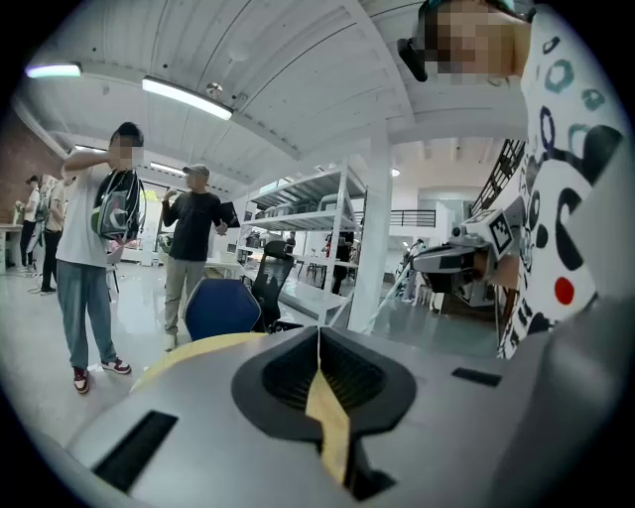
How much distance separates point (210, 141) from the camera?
7.081 feet

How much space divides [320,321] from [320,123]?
2559mm

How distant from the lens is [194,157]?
2591 mm

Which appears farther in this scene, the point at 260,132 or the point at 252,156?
the point at 252,156

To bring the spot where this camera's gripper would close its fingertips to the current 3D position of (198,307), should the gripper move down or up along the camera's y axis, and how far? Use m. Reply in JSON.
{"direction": "down", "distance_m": 0.237}

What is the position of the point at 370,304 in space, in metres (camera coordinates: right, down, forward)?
(0.541, 0.510, 1.438)

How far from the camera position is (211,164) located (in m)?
2.94

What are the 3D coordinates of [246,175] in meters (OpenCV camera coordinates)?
(-1.948, -2.180, 3.626)

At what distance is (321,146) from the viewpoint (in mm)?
2190

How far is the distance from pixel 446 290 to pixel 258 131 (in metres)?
2.80

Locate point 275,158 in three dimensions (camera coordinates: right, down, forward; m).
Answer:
(-0.888, -2.032, 2.794)

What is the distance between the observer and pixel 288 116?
66.43 inches

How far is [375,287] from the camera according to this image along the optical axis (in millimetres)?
1432

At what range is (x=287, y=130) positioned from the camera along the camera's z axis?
1983 millimetres

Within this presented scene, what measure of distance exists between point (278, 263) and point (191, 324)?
2.977ft

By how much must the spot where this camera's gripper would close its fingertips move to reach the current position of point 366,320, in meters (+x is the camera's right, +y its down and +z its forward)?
(0.501, 0.641, 1.327)

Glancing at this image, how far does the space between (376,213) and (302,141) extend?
1914 mm

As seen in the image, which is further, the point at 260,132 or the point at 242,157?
the point at 242,157

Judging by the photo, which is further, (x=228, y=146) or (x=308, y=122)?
(x=228, y=146)

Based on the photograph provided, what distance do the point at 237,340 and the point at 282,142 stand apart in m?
2.85

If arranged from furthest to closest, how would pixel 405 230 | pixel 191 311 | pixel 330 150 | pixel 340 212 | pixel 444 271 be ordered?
1. pixel 405 230
2. pixel 330 150
3. pixel 340 212
4. pixel 191 311
5. pixel 444 271

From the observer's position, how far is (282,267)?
1376 mm

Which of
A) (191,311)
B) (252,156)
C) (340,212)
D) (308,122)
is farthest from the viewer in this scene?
(252,156)

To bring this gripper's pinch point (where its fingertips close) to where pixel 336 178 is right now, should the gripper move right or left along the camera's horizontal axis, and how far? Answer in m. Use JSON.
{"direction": "right", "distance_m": 0.190}

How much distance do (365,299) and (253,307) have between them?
1.08 meters

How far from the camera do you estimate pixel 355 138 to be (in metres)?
1.79

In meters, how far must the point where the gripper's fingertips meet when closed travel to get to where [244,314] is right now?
0.95
